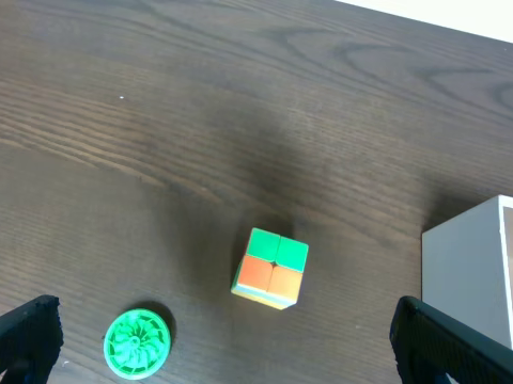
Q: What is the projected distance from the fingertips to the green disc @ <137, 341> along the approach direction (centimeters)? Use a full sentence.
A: Along where the gripper points, the separation between its tips and the green disc @ <137, 341> is 12.2 centimeters.
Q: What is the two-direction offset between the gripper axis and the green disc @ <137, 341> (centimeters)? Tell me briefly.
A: Shift 6.6 centimeters left and 15.4 centimeters down.
